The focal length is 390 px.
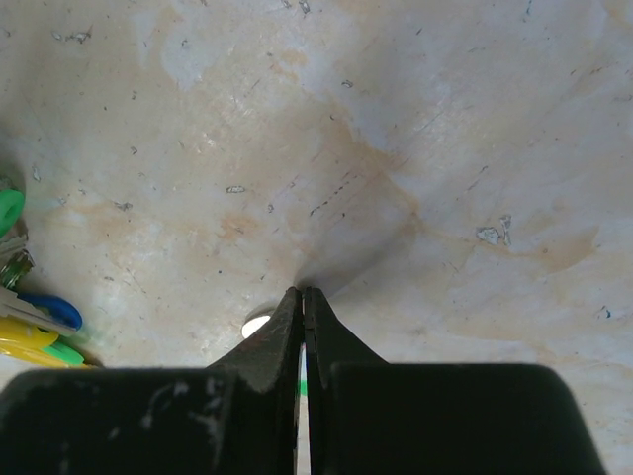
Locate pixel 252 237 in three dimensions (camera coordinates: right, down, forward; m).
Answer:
(-0.023, -0.001, 0.139)

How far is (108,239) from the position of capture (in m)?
0.147

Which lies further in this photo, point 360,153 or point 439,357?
point 439,357

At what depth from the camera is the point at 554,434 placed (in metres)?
0.031

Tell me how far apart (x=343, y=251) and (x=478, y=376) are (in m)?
0.106

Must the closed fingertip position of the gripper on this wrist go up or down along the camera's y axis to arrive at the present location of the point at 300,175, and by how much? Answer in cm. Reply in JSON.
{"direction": "up", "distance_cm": 4.1}

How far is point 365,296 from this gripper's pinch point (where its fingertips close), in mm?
23

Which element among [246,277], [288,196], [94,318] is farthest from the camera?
[94,318]

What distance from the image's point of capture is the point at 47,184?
0.136 m

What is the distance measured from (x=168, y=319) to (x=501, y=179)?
0.461 ft

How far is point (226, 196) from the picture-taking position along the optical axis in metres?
0.132

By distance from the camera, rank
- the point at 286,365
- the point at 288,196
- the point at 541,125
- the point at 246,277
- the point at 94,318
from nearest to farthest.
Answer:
1. the point at 286,365
2. the point at 541,125
3. the point at 288,196
4. the point at 246,277
5. the point at 94,318

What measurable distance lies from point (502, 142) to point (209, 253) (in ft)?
0.347

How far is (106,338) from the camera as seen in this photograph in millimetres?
179

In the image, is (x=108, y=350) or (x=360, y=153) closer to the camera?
(x=360, y=153)

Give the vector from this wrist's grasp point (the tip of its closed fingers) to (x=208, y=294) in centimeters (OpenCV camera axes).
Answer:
(-4.0, 0.2, 0.8)

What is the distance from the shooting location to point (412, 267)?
0.140 meters

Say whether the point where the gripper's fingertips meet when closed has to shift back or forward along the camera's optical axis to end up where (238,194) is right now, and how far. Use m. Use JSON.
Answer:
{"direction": "back", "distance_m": 0.018}

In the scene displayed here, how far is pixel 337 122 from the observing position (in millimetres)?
114

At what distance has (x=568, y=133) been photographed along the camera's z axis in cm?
10.9

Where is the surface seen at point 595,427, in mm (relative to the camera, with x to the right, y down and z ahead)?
(130, 86, 178)

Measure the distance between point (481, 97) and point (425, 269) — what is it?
0.060 m

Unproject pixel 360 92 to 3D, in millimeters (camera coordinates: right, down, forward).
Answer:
(12, -42, 109)

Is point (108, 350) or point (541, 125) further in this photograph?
point (108, 350)

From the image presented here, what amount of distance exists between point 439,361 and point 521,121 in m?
0.107

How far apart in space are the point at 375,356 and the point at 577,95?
89 millimetres

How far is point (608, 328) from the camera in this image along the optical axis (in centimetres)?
14.6
